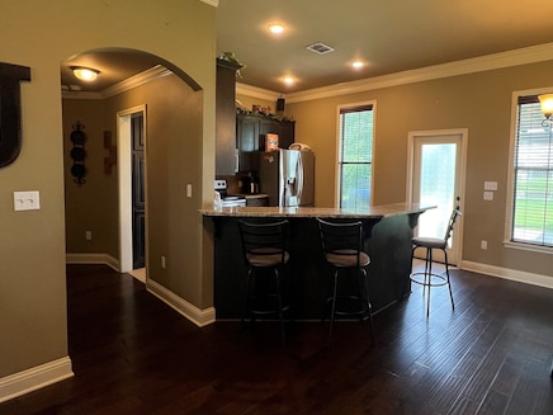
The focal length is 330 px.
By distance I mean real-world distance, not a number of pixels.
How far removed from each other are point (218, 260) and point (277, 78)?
364cm

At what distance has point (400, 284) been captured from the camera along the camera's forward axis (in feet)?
11.7

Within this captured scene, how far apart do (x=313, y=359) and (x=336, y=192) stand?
3.90 metres

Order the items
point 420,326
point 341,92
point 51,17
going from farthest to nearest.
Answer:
point 341,92, point 420,326, point 51,17

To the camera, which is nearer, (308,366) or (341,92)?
(308,366)

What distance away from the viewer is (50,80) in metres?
2.23

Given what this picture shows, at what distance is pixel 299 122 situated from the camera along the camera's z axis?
6562mm

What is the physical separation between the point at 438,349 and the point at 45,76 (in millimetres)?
3403

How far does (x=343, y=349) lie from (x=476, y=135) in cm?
349

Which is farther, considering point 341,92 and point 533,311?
point 341,92

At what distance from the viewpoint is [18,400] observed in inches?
90.9

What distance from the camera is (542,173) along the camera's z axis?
3699 millimetres

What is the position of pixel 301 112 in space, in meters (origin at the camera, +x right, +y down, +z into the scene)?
(0.55, -1.95, 6.53)

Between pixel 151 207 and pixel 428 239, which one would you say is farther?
pixel 151 207

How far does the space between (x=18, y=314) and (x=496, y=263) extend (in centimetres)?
498

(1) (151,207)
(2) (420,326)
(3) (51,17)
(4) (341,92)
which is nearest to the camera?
(3) (51,17)

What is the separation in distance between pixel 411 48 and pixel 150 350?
4.27 meters

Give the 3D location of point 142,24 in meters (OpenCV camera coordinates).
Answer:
(-0.98, -1.38, 2.54)

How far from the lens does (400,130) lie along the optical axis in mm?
5032

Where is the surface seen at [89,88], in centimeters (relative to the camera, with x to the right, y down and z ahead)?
(-260, -172, 496)

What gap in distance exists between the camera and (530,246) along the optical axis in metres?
3.83

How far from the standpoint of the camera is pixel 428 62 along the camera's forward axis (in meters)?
4.35

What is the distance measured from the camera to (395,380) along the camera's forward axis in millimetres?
2229
